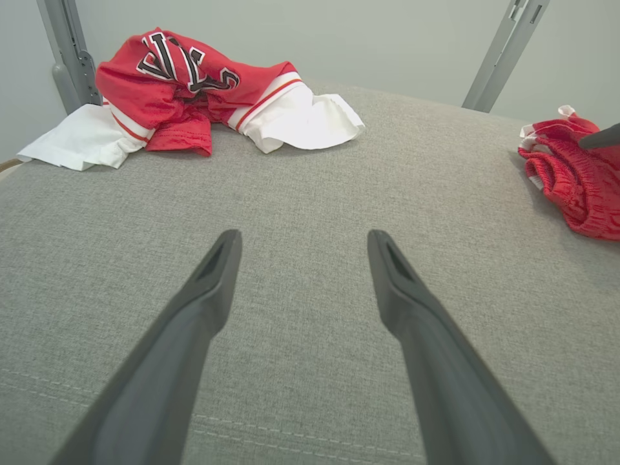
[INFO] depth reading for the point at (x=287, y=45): 28.3 in
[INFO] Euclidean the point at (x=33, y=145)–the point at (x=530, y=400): 17.4 in
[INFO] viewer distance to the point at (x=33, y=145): 10.8 in
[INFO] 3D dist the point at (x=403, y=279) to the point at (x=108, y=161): 10.5 in
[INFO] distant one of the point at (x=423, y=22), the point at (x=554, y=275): the point at (x=423, y=22)
